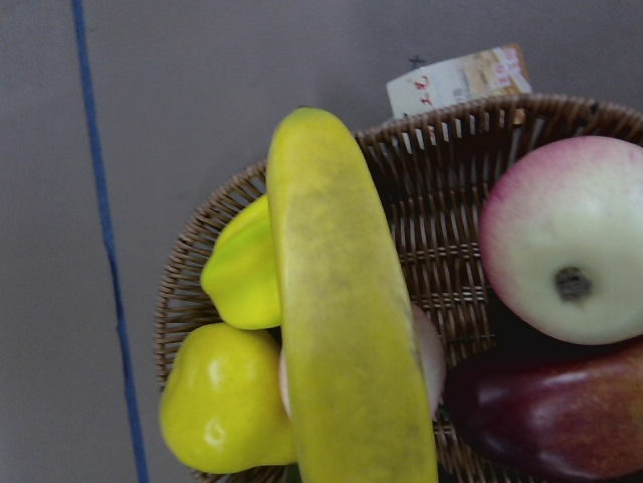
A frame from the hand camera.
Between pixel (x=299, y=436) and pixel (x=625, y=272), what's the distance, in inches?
~5.0 in
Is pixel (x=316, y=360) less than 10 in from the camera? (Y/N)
Y
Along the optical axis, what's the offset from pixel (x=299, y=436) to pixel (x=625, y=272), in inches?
~1.4 in
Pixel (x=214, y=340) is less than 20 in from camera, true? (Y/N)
Y
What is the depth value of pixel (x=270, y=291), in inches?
~8.8 in
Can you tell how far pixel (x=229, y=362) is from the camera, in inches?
~9.0 in
